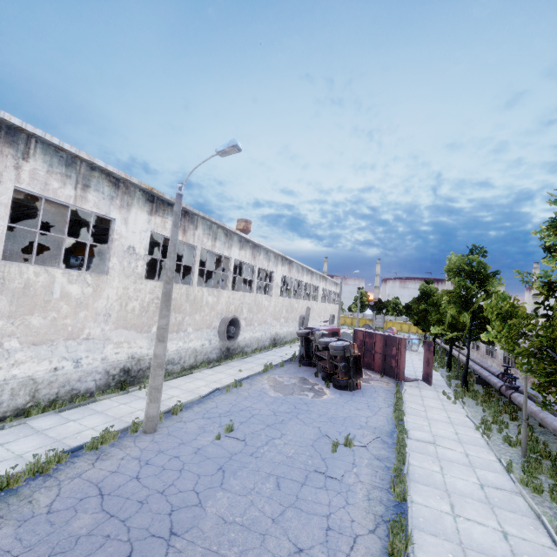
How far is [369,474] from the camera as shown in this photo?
8.39 meters

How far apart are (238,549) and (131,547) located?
2.04 metres

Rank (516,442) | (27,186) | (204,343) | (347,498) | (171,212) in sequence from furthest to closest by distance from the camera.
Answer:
(204,343), (171,212), (516,442), (27,186), (347,498)

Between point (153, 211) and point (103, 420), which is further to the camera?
point (153, 211)

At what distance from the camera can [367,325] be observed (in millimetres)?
57750

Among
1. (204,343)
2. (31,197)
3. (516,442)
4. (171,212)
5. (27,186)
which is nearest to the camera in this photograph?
(27,186)

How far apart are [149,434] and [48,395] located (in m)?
4.68

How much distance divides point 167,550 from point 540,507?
9613 mm

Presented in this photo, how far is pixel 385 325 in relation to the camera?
234 feet

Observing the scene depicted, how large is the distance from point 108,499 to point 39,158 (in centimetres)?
1118

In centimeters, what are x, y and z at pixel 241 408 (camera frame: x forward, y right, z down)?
(1252, -166, 585)

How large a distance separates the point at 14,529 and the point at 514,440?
1656cm

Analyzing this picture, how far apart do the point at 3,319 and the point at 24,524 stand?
666 centimetres

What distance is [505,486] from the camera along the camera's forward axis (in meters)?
8.34

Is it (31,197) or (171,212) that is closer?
(31,197)

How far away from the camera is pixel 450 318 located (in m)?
18.9

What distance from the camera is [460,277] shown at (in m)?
19.6

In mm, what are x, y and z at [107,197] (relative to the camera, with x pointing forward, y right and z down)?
(12461, -7652, -3641)

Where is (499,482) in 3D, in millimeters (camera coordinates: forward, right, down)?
(8539, 6765, 6258)

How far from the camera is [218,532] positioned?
586 cm

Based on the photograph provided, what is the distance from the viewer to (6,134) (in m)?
9.23

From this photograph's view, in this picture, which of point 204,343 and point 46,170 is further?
point 204,343

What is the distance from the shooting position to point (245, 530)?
5965 mm
